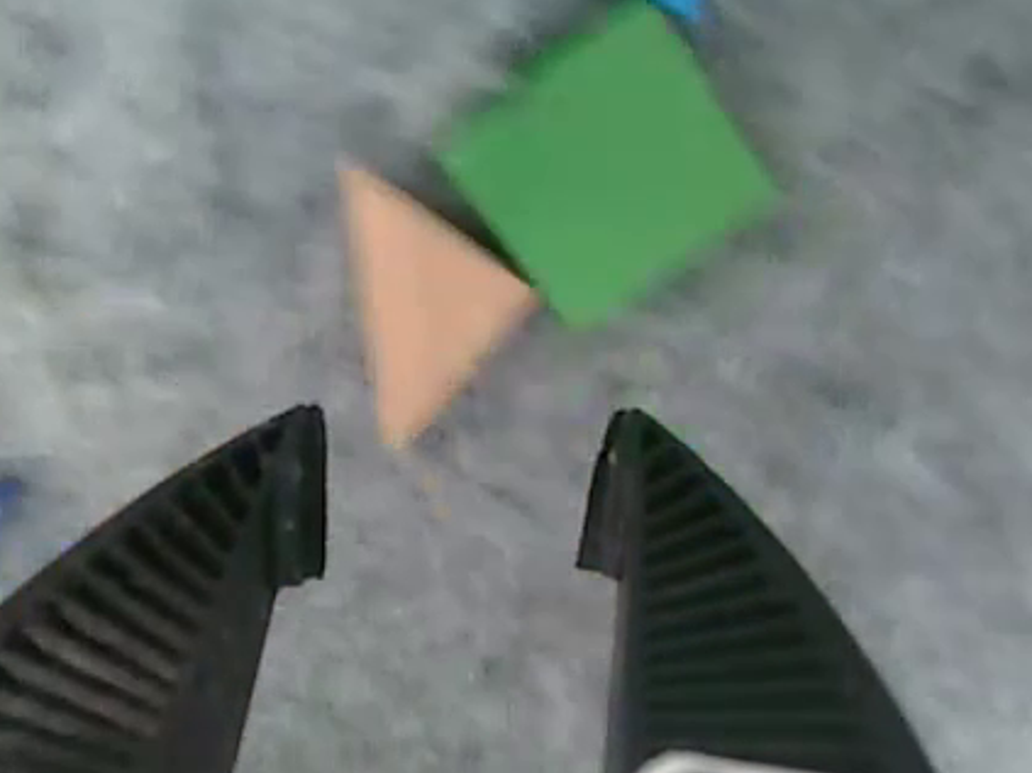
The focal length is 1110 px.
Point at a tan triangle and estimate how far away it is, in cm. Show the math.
Position in the image: (440, 303)
Edges: (362, 306), (521, 281)
Apparent size = √((521 − 362)² + (306 − 281)²) = 161 px
Actual size ≈ 2.4 cm
Distance = focal length × actual size / apparent size = 1110 × 2.4 / 161 = 16.5 cm
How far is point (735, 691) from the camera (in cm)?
8.7
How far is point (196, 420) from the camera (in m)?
0.181
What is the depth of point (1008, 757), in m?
0.211
